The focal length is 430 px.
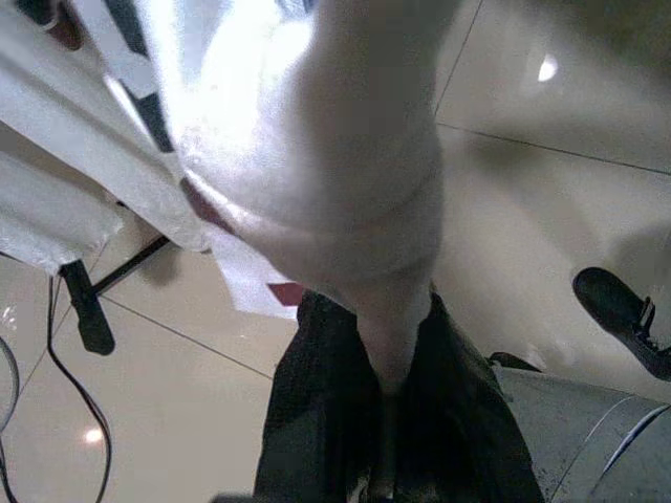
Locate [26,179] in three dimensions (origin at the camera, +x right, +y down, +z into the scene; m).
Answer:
(-0.382, -0.089, 0.516)

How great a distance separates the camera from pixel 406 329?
0.06 m

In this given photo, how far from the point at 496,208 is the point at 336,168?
705 millimetres

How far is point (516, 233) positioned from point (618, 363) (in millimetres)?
240

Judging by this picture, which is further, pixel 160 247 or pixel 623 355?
pixel 160 247

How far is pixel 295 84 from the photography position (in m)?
0.06

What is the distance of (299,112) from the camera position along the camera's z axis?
0.06 metres

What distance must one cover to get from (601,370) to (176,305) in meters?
0.73

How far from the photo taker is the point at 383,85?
63 mm

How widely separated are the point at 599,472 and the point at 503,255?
573mm

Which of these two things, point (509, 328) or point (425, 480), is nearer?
point (425, 480)

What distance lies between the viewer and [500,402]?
6.1 cm

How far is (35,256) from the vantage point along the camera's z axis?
553 millimetres

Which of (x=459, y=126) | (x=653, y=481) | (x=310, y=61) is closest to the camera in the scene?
(x=310, y=61)

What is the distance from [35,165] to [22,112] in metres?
0.07

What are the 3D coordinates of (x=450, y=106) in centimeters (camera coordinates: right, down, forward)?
(21.1, -27.3, 79.1)

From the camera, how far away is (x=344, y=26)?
0.06 meters

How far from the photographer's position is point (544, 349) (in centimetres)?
64.0

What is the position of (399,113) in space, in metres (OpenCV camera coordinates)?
(0.010, -0.022, 0.066)

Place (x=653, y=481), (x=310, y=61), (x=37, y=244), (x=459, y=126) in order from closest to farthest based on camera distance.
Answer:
(x=310, y=61), (x=653, y=481), (x=37, y=244), (x=459, y=126)

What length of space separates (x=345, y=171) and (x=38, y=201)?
0.61 meters

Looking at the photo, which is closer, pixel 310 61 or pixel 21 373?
pixel 310 61

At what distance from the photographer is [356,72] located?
0.200ft
